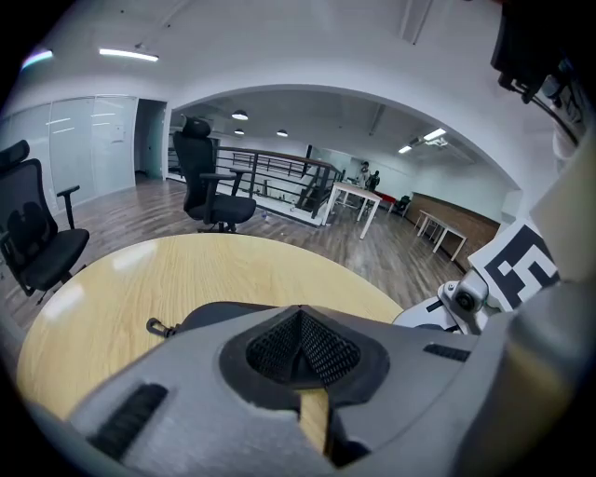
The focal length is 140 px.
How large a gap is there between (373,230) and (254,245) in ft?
10.37

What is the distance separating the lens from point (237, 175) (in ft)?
4.13

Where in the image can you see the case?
(219,318)

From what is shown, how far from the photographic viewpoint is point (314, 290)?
0.680 ft

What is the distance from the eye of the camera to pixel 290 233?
1927 mm

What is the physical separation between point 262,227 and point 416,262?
2.67m

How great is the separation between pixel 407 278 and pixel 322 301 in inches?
81.01

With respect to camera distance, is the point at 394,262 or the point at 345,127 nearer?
the point at 394,262

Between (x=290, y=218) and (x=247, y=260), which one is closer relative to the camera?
(x=247, y=260)

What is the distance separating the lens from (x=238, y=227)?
173.2 cm

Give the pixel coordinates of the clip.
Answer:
(159, 327)

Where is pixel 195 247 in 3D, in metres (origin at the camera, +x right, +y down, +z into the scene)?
(-0.185, 0.018, 0.219)

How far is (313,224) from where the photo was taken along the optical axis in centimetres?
226.2

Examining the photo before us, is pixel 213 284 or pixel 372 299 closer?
pixel 213 284

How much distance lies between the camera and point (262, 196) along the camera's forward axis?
2876 millimetres

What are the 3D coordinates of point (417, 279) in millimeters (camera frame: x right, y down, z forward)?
(1697, 600, 1615)

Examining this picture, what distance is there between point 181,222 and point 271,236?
1224mm

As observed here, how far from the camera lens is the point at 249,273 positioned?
0.21m

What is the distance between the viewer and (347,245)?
79.03 inches
